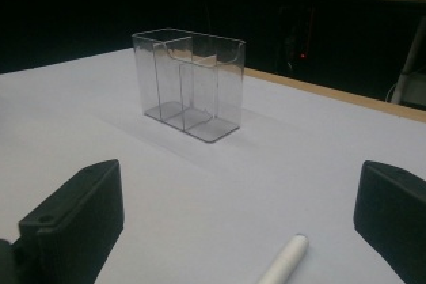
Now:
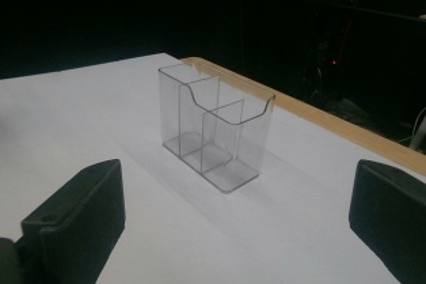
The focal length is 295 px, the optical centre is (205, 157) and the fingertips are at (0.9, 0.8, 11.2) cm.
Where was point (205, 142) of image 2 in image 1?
[185, 107]
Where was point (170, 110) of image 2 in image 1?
[147, 75]
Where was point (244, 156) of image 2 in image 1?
[224, 115]
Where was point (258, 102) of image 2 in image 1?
[231, 51]
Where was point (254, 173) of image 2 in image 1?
[235, 126]
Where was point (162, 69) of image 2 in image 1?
[136, 37]
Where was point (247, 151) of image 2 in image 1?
[226, 110]
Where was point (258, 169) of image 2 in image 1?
[239, 123]
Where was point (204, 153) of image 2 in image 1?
[185, 115]
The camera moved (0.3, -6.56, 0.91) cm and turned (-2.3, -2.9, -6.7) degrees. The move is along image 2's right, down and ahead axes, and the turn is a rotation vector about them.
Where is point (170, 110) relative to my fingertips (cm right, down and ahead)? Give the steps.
In image 1: (147, 75)
Lens distortion: small
Corrected for the turn = (147, 75) rotated by (2.3, 2.9, 6.7) degrees = (172, 57)
Shift in y = 57 − 110 = -53 px
Pixels from centre = 57 − 157 = -100 px
Depth = (focal length × move down − pixels from centre × move ahead) / shift = (295 × (-6.56) − (-100) × 0.91) / (-53) = (-1935.2 − (-91)) / (-53) = -1844.2 / (-53) = 34.8 cm
Right of the camera = (x − centre x) × depth / focal length = (170 − 205) × 34.8 / 295 = -4.1 cm
Down from the camera = (y − centre y) × depth / focal length = (110 − 157) × 34.8 / 295 = -5.5 cm
Offset = (right, down, depth) − fingertips = (-4.1, -5.5, 34.8) − (0.9, 0.8, 11.2) = (-5.0, -6.3, 23.6) cm
Between the fingers? no
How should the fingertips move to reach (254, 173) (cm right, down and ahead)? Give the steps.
In image 1: (235, 126)
Lens distortion: small
Corrected for the turn = (235, 126) rotated by (2.3, 2.9, 6.7) degrees = (254, 118)
Shift in y = 118 − 173 = -55 px
Pixels from centre = 118 − 157 = -39 px
Depth = (focal length × move down − pixels from centre × move ahead) / shift = (295 × (-6.56) − (-39) × 0.91) / (-55) = (-1935.2 − (-35.49)) / (-55) = -1899.71 / (-55) = 34.5 cm
Right of the camera = (x − centre x) × depth / focal length = (254 − 205) × 34.5 / 295 = 5.7 cm
Down from the camera = (y − centre y) × depth / focal length = (173 − 157) × 34.5 / 295 = 1.9 cm
Offset = (right, down, depth) − fingertips = (5.7, 1.9, 34.5) − (0.9, 0.8, 11.2) = (4.8, 1.1, 23.3) cm
Between the fingers? no
